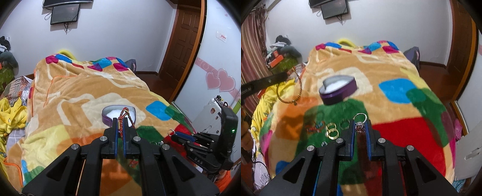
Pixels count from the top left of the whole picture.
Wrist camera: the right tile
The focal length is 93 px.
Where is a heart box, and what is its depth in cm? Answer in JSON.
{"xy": [339, 92], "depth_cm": 21.2}
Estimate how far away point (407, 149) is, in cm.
6.1
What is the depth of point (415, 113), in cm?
15.6
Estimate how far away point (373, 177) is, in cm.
9.7
